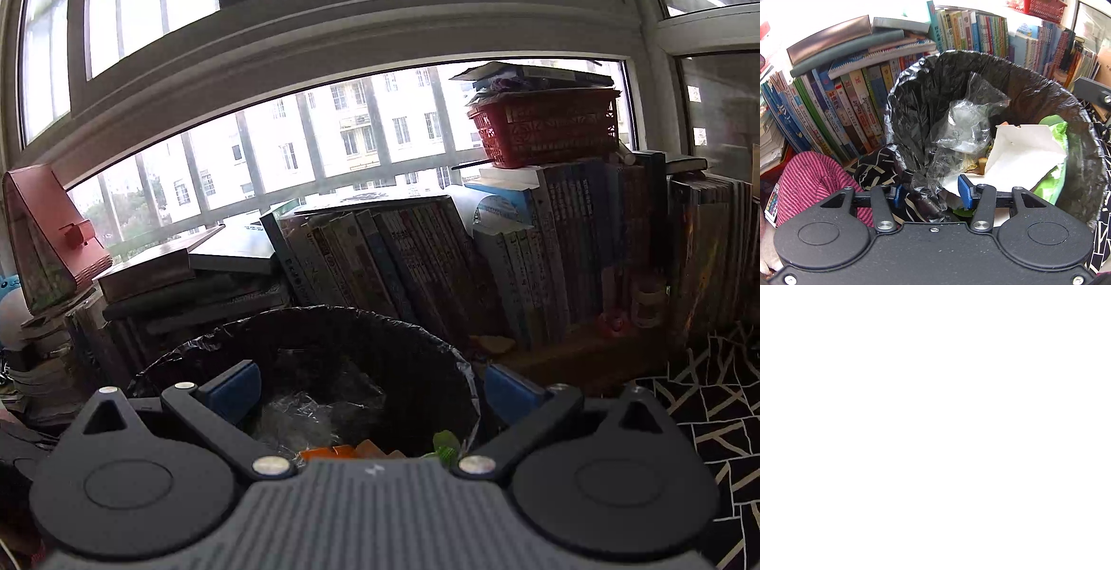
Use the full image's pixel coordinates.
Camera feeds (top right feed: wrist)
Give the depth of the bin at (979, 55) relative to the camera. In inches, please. 9.3 inches
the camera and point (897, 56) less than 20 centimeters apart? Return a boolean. false
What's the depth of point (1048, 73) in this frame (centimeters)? 45.7 centimeters
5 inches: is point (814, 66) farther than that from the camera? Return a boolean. true
